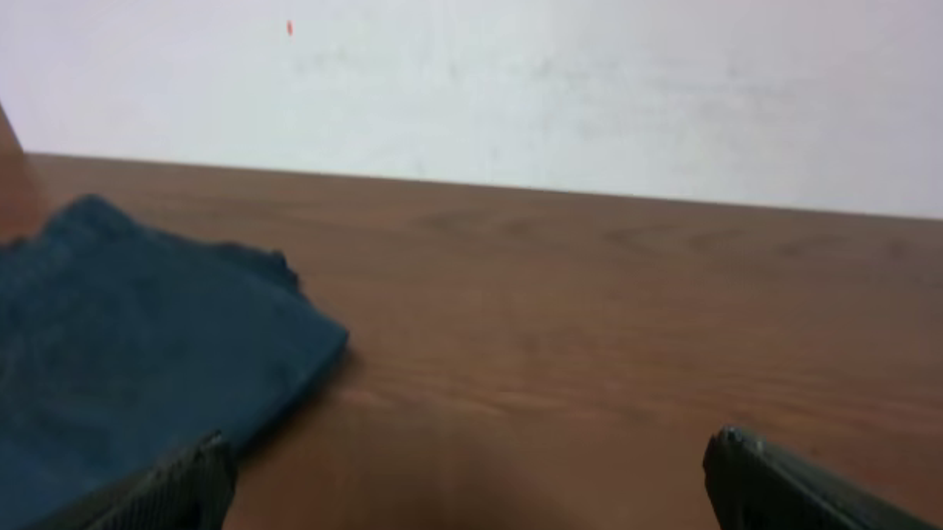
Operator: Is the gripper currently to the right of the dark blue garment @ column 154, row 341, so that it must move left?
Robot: Yes.
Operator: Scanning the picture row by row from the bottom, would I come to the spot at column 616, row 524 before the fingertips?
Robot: Yes.
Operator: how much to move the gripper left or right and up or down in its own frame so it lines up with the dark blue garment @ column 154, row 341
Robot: Left: 18.6 cm, then down: 9.1 cm.
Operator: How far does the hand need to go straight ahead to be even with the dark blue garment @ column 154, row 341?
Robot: 17.3 cm.
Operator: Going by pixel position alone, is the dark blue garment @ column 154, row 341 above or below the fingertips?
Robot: Above.
